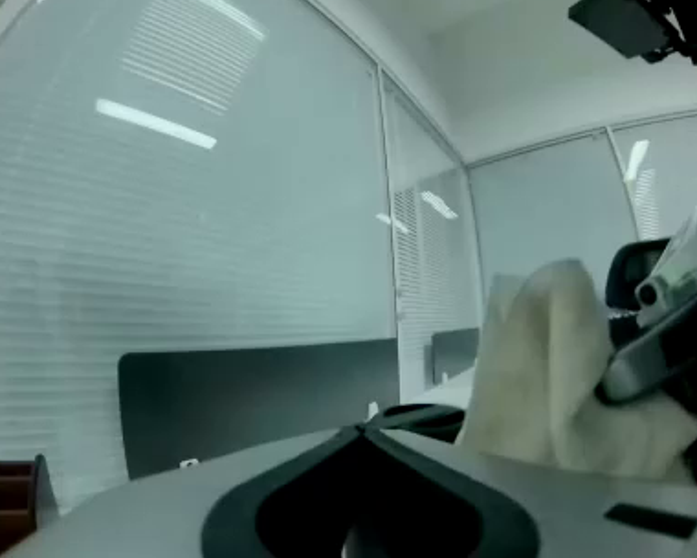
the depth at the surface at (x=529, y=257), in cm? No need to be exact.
Approx. 175 centimetres
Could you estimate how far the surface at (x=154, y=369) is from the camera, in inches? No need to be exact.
Approx. 15 inches
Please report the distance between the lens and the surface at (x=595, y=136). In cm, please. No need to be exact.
Approx. 150 centimetres
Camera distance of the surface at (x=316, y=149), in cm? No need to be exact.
Approx. 82 centimetres
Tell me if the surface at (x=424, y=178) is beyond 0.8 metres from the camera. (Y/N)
Y
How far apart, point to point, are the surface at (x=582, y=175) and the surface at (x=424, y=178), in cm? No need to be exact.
Approx. 127 centimetres
